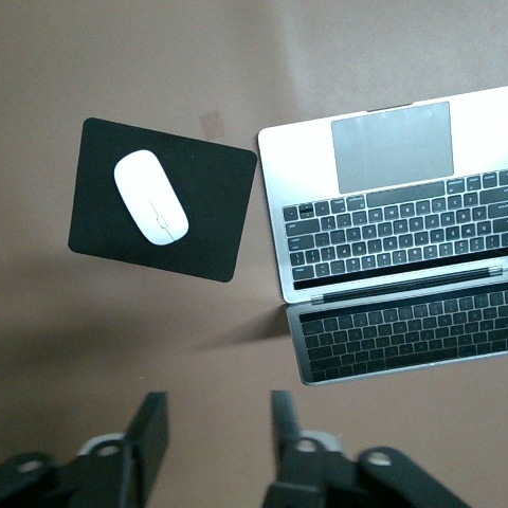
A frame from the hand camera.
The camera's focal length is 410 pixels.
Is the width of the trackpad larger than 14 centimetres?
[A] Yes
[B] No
[B]
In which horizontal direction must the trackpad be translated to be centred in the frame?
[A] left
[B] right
[A]
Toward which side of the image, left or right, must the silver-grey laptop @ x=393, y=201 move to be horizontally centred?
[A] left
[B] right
[A]
